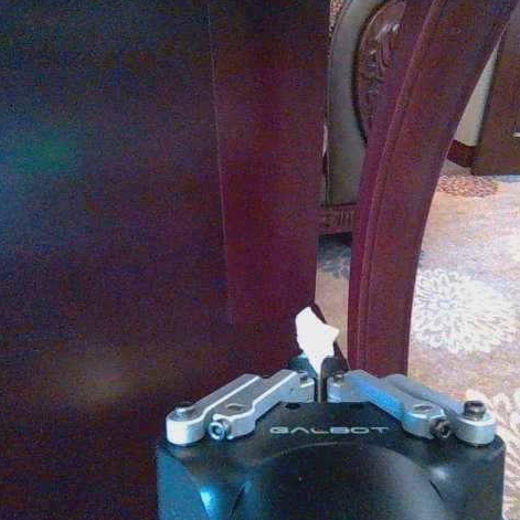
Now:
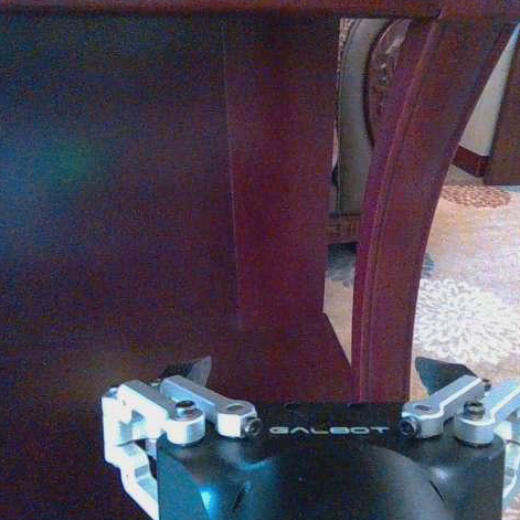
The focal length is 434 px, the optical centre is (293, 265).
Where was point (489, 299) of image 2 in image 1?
[480, 288]
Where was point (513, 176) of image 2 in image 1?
[501, 165]
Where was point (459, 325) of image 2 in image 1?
[451, 314]
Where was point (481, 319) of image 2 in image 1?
[473, 308]
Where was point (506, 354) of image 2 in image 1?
[498, 343]
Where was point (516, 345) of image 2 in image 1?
[507, 333]
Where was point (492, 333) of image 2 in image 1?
[484, 322]
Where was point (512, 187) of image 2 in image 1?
[500, 176]
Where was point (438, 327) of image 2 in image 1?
[430, 316]
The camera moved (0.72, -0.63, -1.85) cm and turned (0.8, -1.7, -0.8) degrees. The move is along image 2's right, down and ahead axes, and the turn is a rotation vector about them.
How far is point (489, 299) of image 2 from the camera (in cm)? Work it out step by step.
Match in image 1: (480, 288)
Lens distortion: small
Without the rotation = (480, 288) rotated by (-0.8, 1.7, 0.8) degrees = (495, 297)
Disparity in x = 495 - 489 = 6 px, too small to triangulate
Depth ≈ 111.7 cm
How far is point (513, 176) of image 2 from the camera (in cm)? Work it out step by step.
Match in image 1: (501, 165)
Lens distortion: small
Without the rotation = (501, 165) rotated by (-0.8, 1.7, 0.8) degrees = (518, 173)
Disparity in x = 518 - 513 = 5 px, too small to triangulate
Depth ≈ 181.2 cm
